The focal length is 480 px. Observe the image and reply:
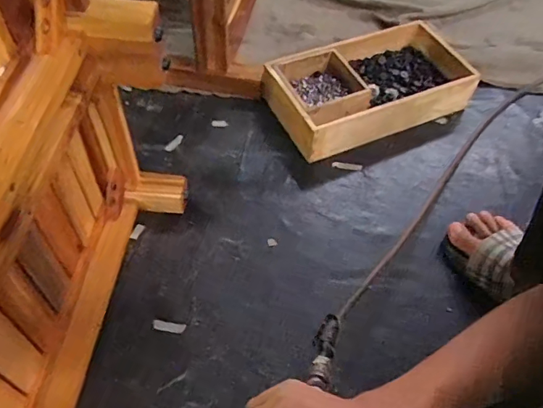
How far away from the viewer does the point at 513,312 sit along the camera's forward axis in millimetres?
425

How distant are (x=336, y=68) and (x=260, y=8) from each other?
0.921 ft

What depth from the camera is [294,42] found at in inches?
42.24

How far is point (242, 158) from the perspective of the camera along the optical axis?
2.773ft

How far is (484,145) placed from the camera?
898mm

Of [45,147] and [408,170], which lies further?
[408,170]

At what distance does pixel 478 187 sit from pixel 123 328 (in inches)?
24.91

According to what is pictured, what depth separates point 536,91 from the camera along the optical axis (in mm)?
1017

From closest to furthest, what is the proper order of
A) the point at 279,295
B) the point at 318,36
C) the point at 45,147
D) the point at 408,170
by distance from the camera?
the point at 45,147 < the point at 279,295 < the point at 408,170 < the point at 318,36

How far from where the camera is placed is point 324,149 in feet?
2.815

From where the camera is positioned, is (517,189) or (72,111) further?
(517,189)

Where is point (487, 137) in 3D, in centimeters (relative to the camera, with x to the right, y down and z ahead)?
(41.0, -12.6, 90.9)

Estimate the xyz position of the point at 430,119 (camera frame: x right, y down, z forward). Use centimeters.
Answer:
(31.0, -16.5, 93.3)

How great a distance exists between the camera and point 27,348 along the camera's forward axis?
0.556m

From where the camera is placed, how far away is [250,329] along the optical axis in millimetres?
674

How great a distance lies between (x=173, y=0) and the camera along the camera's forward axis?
1.170 metres

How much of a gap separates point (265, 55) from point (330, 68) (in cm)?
21.3

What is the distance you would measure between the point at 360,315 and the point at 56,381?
0.420 metres

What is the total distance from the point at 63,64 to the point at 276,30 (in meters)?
0.662

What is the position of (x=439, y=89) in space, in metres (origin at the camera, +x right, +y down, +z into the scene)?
(0.305, -0.209, 0.870)

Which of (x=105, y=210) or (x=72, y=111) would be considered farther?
(x=105, y=210)

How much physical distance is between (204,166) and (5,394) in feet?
1.521

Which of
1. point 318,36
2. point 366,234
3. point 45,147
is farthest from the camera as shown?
point 318,36
